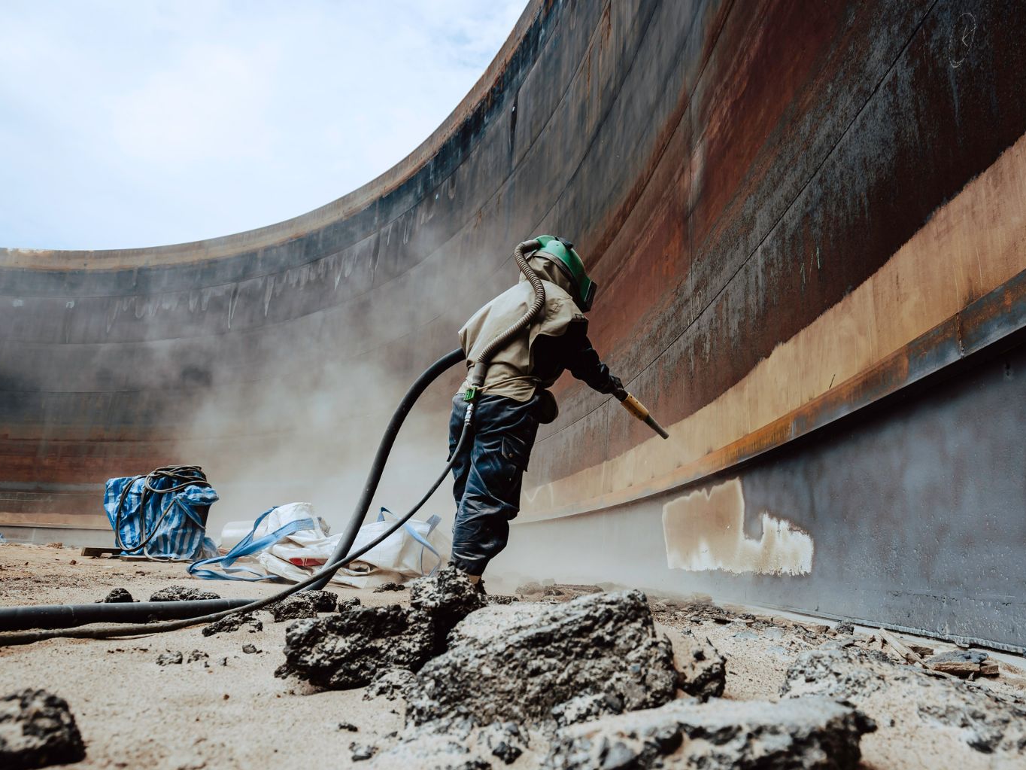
End to end, the concrete debris @ (545,660) spans about 0.64 m.
The camera is separated from the concrete debris @ (545,660) by 1.78 m.
The longest measurement of the dark work trousers is around 0.78 m.
